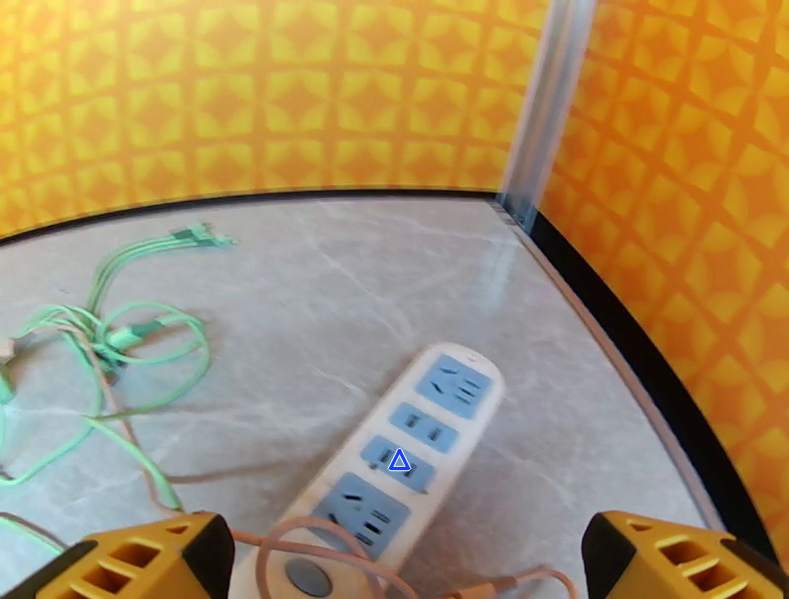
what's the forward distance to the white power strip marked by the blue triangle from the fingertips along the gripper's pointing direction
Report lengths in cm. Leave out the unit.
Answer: 7.5
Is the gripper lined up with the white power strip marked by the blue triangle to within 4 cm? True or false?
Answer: False
